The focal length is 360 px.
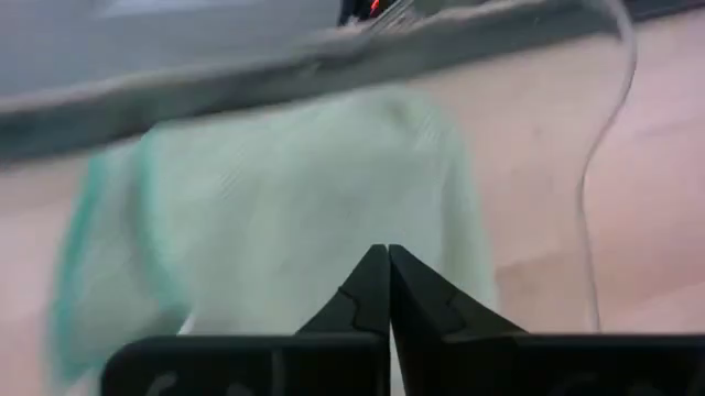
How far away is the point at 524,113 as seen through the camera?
0.186 meters

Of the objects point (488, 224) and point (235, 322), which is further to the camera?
point (488, 224)

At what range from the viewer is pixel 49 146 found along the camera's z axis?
0.503 ft

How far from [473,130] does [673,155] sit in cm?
12.2

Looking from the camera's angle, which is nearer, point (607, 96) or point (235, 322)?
point (235, 322)

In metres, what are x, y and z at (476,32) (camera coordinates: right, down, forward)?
(0.059, -0.083, 0.174)

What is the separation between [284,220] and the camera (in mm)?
166

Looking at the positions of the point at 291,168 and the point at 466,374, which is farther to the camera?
the point at 291,168

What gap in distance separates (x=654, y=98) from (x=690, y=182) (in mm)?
53

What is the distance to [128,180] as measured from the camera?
0.496 ft

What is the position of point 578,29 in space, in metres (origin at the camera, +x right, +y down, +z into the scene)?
(0.120, -0.092, 0.189)

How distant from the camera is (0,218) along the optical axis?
0.503 ft

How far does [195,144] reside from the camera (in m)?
0.155

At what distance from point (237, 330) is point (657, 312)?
0.752ft

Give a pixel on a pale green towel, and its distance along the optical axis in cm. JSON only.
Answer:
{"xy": [297, 198], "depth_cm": 16.6}

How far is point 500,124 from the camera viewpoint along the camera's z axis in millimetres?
184

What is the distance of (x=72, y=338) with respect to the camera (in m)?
0.154
